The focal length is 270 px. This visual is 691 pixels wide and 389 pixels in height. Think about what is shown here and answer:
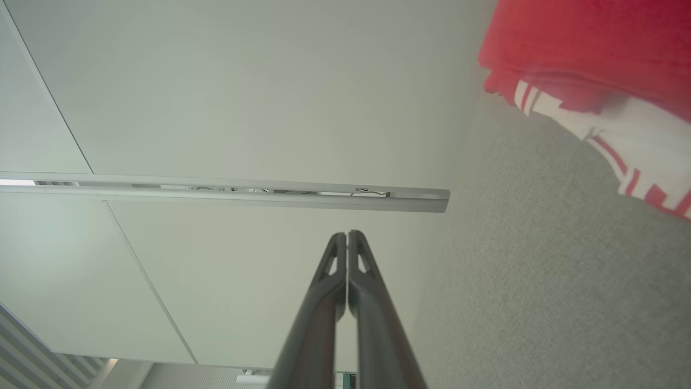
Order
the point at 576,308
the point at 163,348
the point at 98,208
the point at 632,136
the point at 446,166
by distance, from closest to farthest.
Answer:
1. the point at 632,136
2. the point at 576,308
3. the point at 446,166
4. the point at 98,208
5. the point at 163,348

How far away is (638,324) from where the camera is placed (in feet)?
0.401

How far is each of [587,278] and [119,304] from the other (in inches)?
59.14

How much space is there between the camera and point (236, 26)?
54.0 centimetres

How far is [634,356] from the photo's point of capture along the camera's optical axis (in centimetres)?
12.2

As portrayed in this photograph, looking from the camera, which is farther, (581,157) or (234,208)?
(234,208)

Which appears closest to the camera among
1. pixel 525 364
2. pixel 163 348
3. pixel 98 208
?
pixel 525 364

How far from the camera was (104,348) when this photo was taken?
1.350 meters

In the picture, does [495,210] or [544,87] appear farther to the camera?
[495,210]

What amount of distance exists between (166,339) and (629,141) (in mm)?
1619

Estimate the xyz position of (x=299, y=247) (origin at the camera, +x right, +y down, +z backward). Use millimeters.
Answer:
(-146, 106, -865)

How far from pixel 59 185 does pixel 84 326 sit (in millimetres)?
866

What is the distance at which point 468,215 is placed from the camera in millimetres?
320

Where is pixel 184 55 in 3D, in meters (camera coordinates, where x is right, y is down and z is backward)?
(-0.354, -0.351, -0.578)

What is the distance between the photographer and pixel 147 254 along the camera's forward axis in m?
0.928

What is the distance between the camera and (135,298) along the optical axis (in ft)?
3.533

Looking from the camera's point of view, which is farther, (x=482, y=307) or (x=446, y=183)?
(x=446, y=183)

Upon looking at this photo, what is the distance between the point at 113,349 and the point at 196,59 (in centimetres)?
157.0

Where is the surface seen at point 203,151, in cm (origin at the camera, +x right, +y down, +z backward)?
(-37.6, -16.9, -70.6)

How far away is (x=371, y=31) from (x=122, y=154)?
724mm

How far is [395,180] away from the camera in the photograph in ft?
2.368

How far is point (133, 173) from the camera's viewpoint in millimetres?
754

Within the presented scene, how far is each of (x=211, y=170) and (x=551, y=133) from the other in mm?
760
